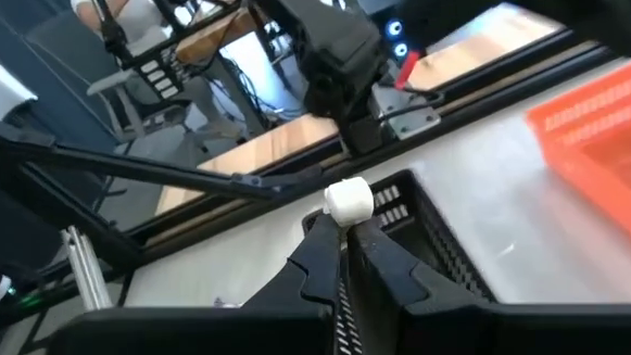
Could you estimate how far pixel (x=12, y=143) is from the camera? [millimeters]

The depth is 355mm.

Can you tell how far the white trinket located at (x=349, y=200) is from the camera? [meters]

Its depth is about 0.101m.

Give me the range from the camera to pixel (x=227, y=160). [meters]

0.591m or so.

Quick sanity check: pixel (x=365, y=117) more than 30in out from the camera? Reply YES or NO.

NO

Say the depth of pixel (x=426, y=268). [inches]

It's about 2.9in away.

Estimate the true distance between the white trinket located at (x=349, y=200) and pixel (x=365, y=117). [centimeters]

Approximately 30.6cm.

